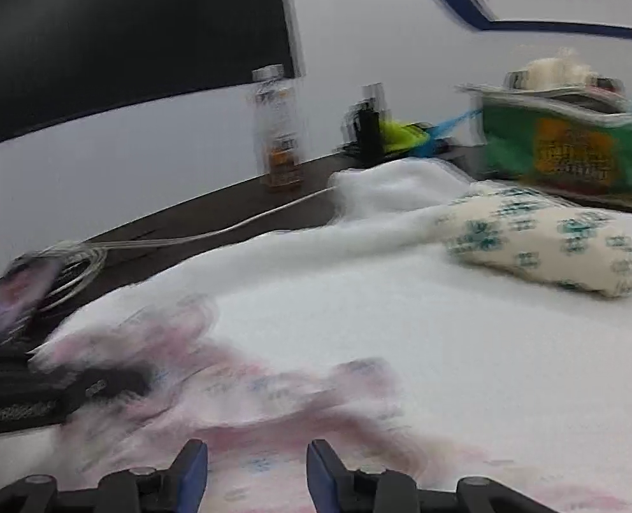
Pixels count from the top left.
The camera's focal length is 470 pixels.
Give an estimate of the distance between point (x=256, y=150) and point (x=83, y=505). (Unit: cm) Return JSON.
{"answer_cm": 238.3}

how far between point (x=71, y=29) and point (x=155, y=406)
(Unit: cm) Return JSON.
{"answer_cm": 190.1}

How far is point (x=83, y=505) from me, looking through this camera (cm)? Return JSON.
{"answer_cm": 6.9}

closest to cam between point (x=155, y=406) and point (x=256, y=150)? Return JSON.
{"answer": "point (x=155, y=406)"}

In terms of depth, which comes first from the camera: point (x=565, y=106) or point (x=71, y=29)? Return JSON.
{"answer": "point (x=565, y=106)"}

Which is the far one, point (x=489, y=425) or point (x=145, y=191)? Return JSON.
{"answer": "point (x=145, y=191)"}

